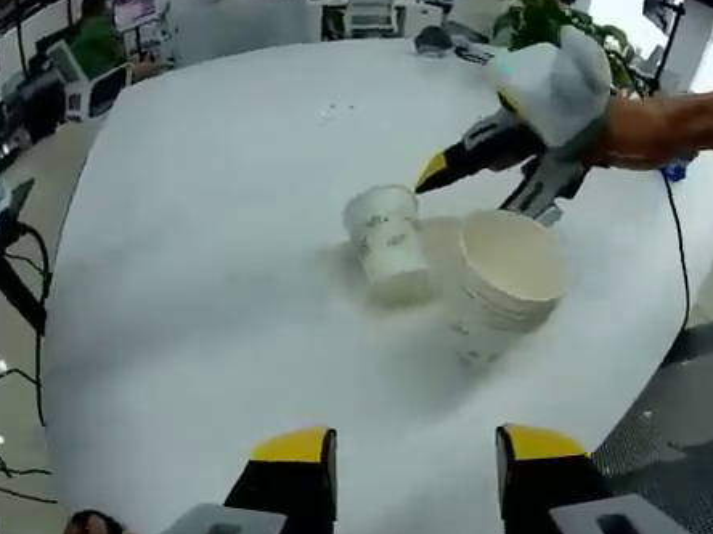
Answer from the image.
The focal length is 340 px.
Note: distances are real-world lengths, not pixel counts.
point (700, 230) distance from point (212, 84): 44.5 inches
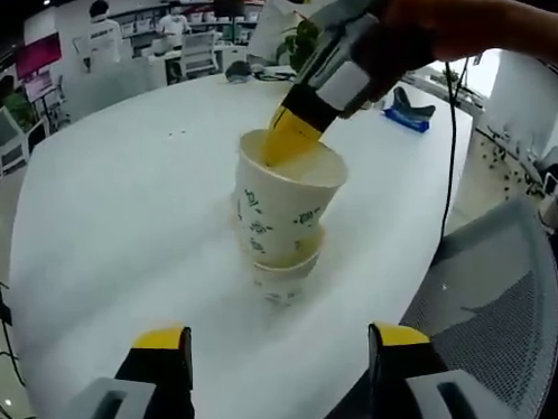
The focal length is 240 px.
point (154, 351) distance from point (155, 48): 199.9 inches
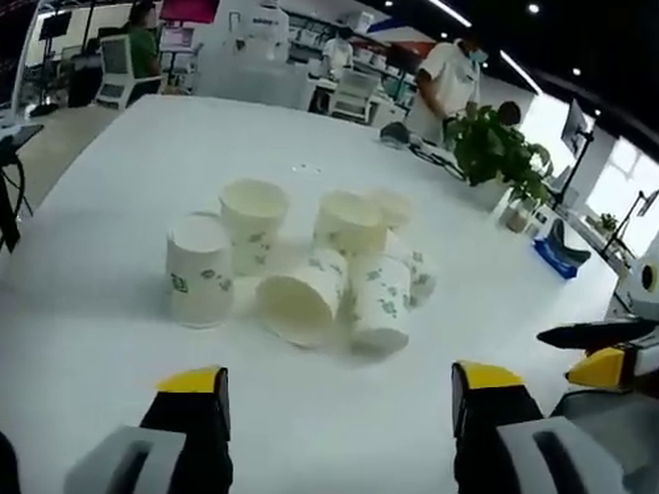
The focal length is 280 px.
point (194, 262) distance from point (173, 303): 2.3 inches
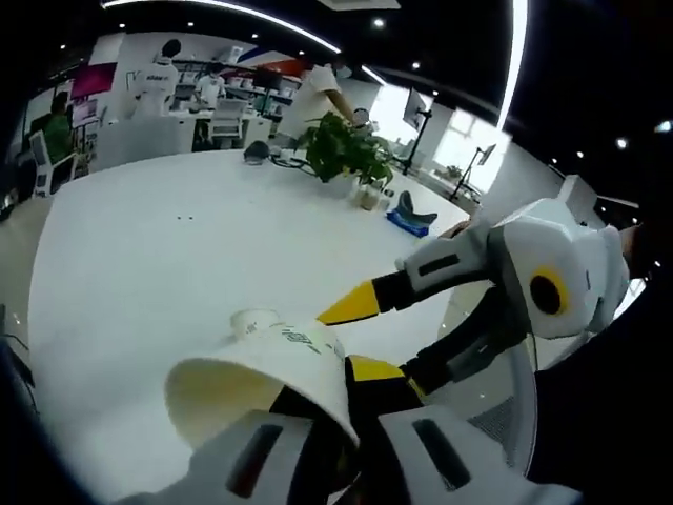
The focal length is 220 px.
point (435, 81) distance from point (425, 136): 58.2 inches
